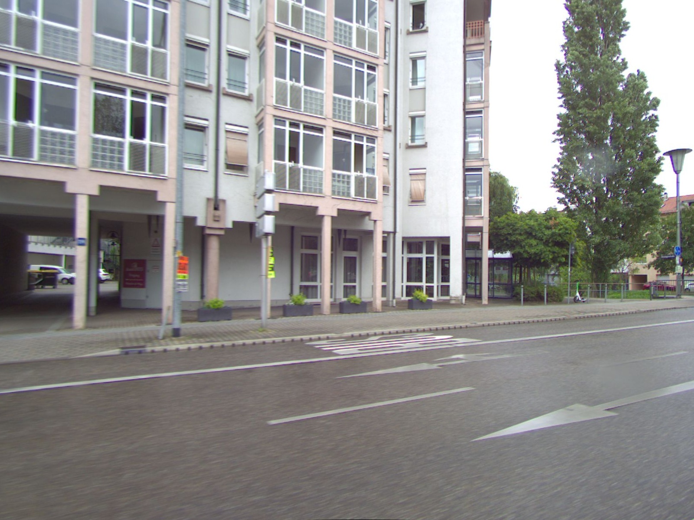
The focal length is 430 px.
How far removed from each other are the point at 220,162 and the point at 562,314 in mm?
13834

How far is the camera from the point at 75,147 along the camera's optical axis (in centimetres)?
1202

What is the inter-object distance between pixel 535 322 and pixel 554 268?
200ft

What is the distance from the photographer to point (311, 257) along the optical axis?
19.7 meters

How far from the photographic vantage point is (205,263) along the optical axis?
14973 mm

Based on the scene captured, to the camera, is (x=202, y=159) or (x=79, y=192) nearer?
(x=79, y=192)

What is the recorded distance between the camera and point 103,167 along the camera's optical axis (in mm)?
12424

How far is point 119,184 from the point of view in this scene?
12510mm

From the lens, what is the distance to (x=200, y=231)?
49.3 feet

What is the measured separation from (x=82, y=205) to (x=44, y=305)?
817 cm

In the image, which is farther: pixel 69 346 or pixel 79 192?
pixel 79 192

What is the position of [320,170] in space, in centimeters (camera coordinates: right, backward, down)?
(-96, -1565, -316)

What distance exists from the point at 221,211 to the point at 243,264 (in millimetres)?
3287

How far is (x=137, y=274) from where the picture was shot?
17320 mm

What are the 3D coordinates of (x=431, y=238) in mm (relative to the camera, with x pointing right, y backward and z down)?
(4247, -21246, -1003)

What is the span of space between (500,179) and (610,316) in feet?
106

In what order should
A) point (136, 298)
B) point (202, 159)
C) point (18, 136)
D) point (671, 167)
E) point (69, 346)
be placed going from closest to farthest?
point (69, 346) < point (18, 136) < point (202, 159) < point (136, 298) < point (671, 167)

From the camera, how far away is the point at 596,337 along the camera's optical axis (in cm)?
1045

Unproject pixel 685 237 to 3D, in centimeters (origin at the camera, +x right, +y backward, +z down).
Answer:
(4339, -5301, -277)

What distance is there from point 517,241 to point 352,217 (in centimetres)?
951

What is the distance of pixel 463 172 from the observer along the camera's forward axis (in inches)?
827

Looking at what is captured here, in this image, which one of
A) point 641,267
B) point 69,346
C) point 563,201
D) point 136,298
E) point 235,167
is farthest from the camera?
point 641,267

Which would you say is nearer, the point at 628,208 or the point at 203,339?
the point at 203,339
